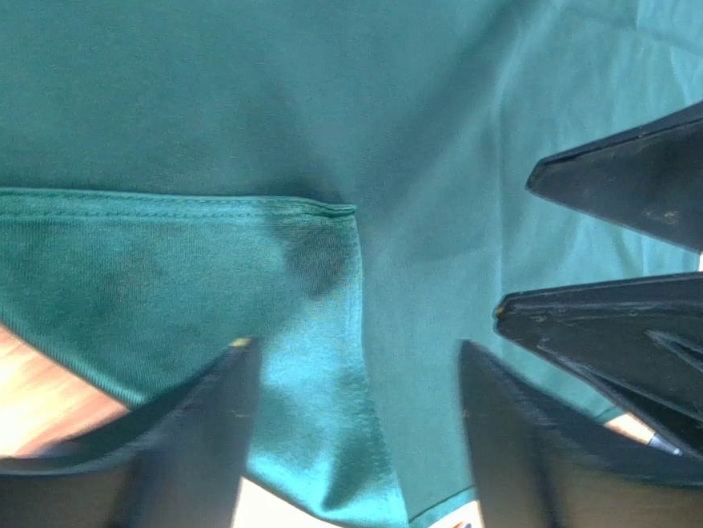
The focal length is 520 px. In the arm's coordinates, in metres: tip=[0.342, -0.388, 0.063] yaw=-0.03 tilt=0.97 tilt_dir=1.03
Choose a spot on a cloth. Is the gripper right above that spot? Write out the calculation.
Cloth: pixel (99, 115)
Spot straight below the gripper: (281, 331)
Offset right in the picture ≈ -0.060 m
Offset up in the picture ≈ 0.067 m
Picture right, in the arm's axes = (cos(yaw), sin(yaw)) = (cos(-0.03), sin(-0.03)) = (1.000, -0.030)
Picture up, in the arm's axes = (-sin(yaw), cos(yaw)) = (0.030, 1.000)
Move = offset right · picture right + offset up · picture up = -0.060 · (1.000, -0.030) + 0.067 · (0.030, 1.000) = (-0.058, 0.069) m
New position = tip + move = (0.342, -0.388) + (-0.058, 0.069) = (0.284, -0.319) m
Length of the move = √((-0.058)² + 0.069²) = 0.090 m
Lined up (within 0.02 m)? 0.090 ≥ 0.02, so no
